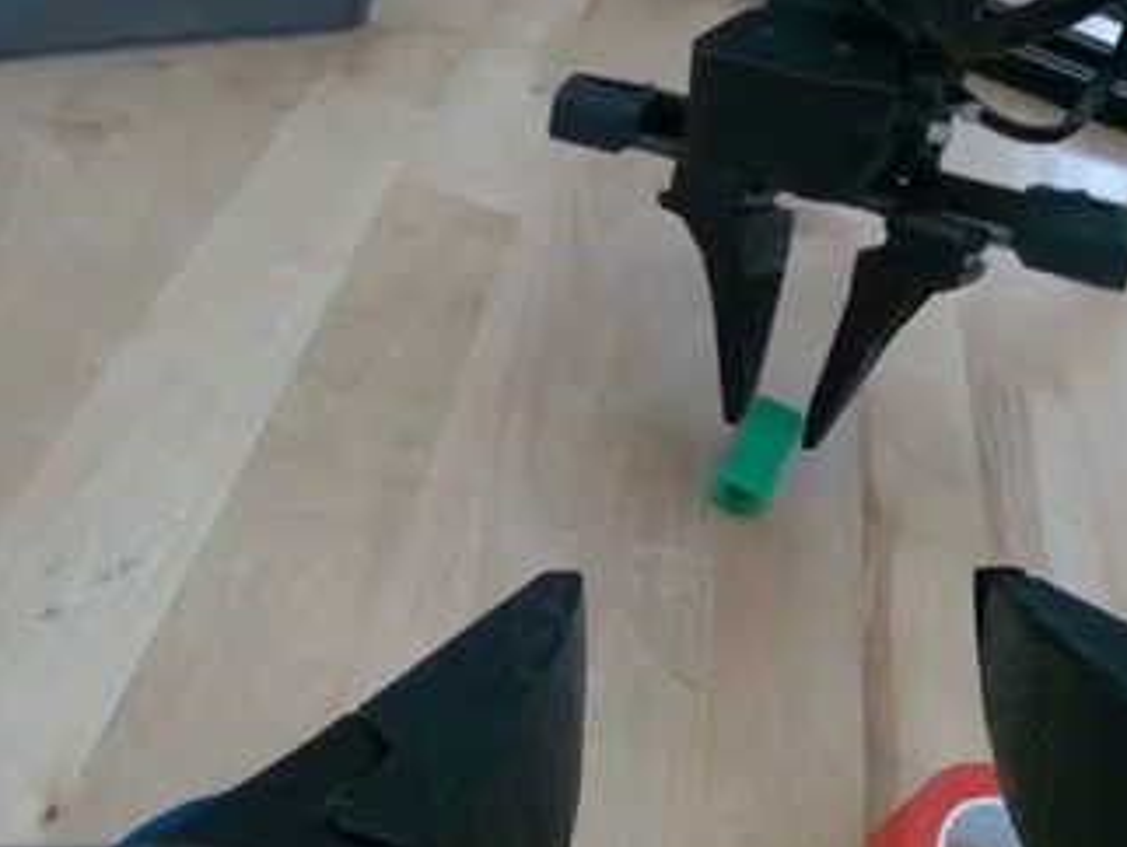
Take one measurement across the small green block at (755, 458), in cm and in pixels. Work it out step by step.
Physical size ≈ 3.8 cm
Opposite edges: (729, 512), (782, 406)
Size in pixels = √((782 − 729)² + (512 − 406)²) = 119 px
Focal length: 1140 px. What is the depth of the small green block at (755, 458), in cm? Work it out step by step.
Depth = focal length × physical size / size in pixels = 1140 × 3.8 / 119 = 36.4 cm
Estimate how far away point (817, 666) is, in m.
0.33
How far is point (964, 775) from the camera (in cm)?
28.8
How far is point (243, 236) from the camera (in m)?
0.37
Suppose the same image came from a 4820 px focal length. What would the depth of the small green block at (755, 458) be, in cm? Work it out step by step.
Depth = focal length × physical size / size in pixels = 4820 × 3.8 / 119 = 153.9 cm
